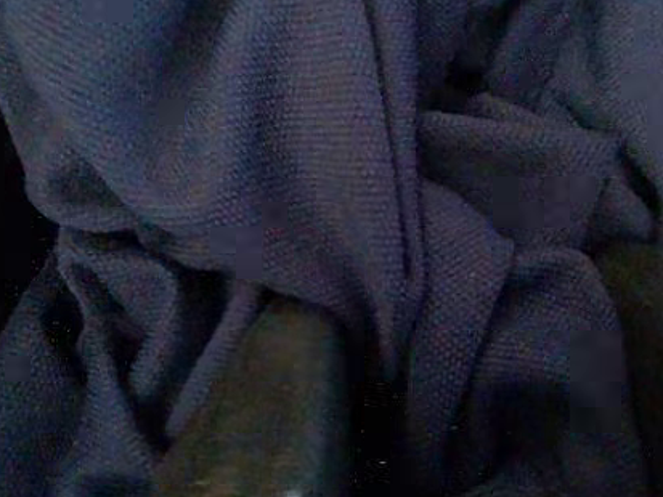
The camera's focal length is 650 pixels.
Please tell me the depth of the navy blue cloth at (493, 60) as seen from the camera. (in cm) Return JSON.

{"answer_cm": 10.6}

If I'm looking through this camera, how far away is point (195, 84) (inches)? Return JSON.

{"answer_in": 2.7}

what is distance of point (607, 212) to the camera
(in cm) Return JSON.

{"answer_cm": 9.0}

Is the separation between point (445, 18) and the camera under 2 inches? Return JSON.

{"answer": false}

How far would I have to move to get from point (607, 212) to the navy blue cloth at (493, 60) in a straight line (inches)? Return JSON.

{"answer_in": 1.3}

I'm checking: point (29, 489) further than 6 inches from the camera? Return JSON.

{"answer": false}

